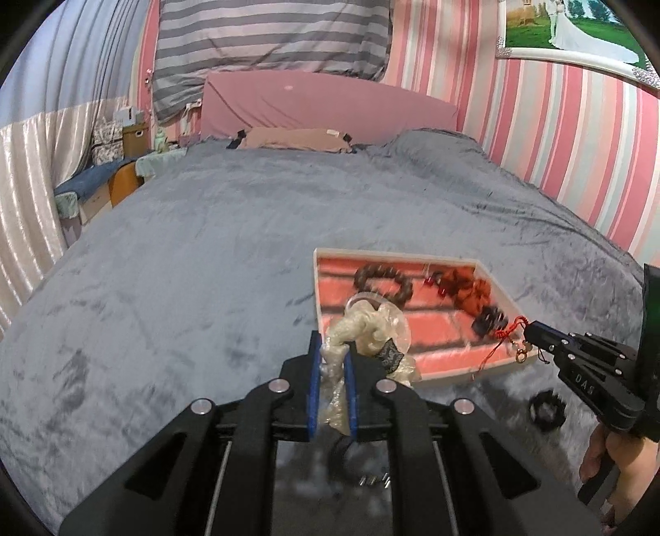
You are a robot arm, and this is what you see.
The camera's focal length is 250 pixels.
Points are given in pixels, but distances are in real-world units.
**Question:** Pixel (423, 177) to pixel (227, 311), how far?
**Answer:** approximately 116.1 centimeters

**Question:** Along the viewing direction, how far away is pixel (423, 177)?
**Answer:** approximately 116.1 centimeters

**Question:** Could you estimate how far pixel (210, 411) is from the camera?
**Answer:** approximately 6.0 centimeters

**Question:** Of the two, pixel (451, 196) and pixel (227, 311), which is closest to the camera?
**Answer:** pixel (227, 311)

